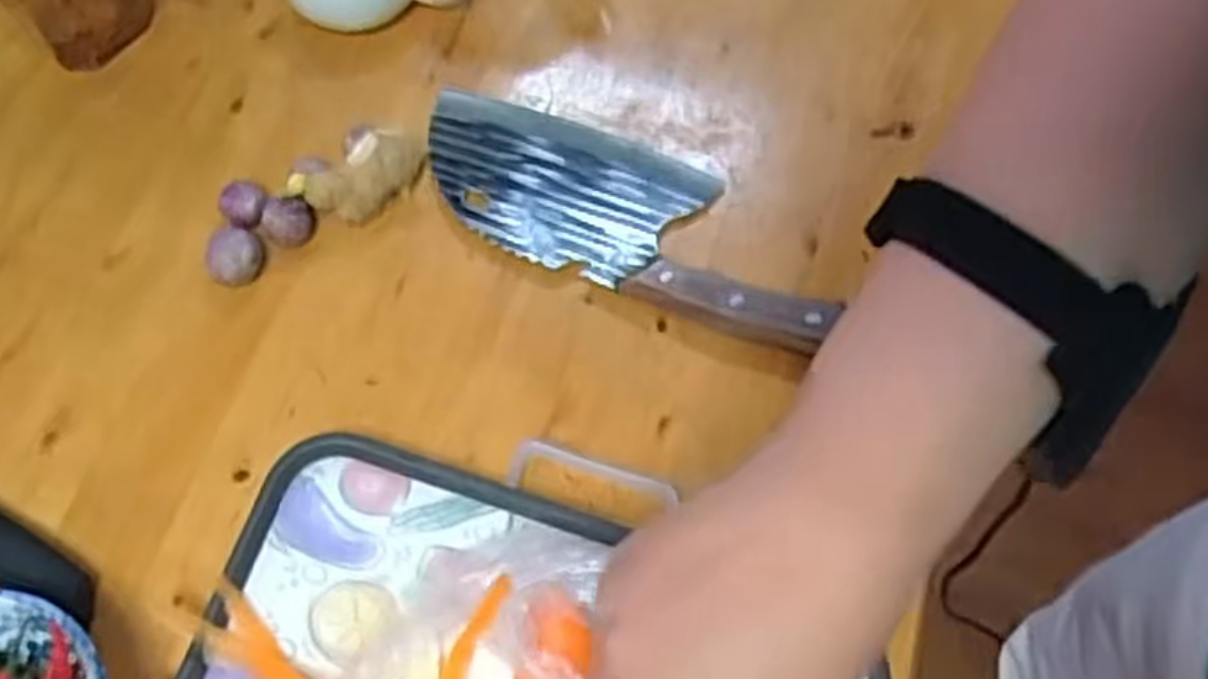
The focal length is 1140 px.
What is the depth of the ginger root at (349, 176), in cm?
60.3
